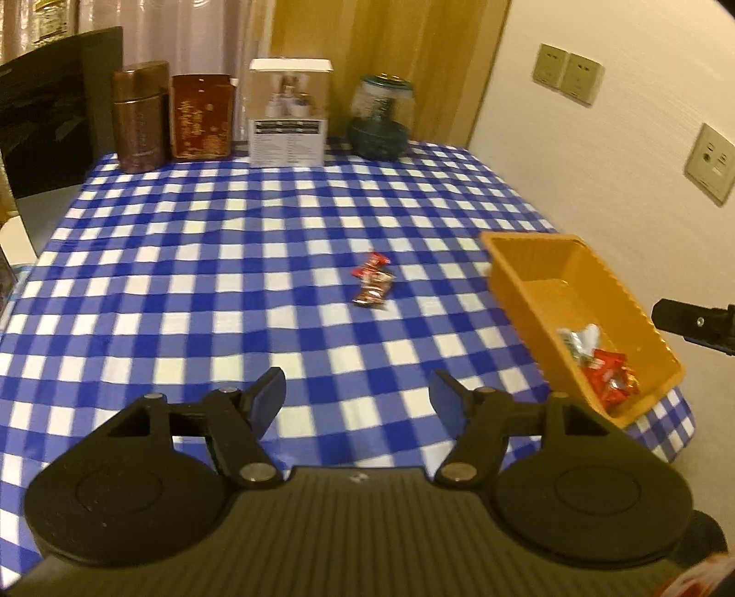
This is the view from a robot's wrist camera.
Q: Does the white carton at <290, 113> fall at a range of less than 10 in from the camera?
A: No.
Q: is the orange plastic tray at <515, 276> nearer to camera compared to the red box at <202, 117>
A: Yes.
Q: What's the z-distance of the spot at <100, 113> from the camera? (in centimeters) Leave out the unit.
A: 55.9
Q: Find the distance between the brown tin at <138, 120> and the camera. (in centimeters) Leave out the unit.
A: 44.9
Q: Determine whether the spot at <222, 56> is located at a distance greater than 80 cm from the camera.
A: Yes.
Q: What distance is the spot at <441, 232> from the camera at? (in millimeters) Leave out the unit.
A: 506
